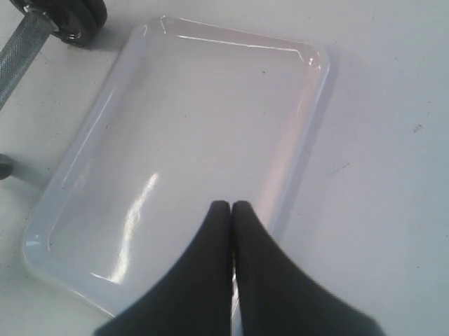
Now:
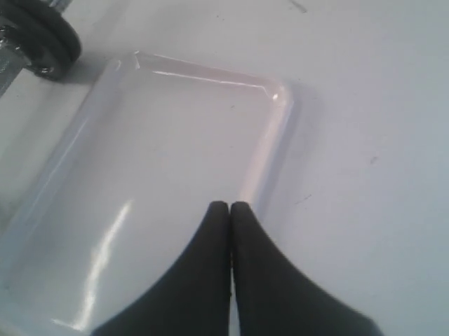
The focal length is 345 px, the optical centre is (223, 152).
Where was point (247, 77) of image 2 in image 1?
[278, 40]
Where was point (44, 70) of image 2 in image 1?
[71, 36]
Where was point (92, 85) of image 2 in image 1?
[119, 52]
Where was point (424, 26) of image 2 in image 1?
out of view
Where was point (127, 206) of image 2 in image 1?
[157, 173]
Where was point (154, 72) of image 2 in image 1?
[181, 37]
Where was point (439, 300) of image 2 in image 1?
out of view
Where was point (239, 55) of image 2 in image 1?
[270, 17]
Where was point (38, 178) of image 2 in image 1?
[69, 145]
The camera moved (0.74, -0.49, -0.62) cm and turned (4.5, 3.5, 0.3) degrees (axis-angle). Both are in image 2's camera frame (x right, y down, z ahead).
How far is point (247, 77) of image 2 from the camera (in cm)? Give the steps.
In image 1: (278, 40)
Lens distortion: small
Without the rotation = (278, 40) rotated by (-4.5, -3.5, -0.3) degrees = (255, 70)
Disparity in x = 255 - 247 = 8 px, too small to triangulate
Estimated depth: about 34.4 cm
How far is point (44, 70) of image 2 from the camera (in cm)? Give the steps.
In image 1: (71, 36)
Lens distortion: small
Without the rotation = (71, 36) rotated by (-4.5, -3.5, -0.3) degrees = (48, 63)
Disparity in y = 63 - 70 = -7 px, too small to triangulate
Estimated depth: about 36.0 cm
